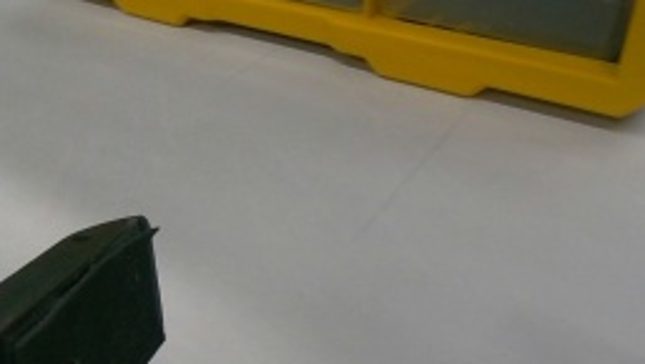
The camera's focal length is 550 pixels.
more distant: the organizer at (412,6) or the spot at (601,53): the organizer at (412,6)
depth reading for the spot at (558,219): 187 mm
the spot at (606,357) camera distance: 142 mm
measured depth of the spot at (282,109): 265 mm
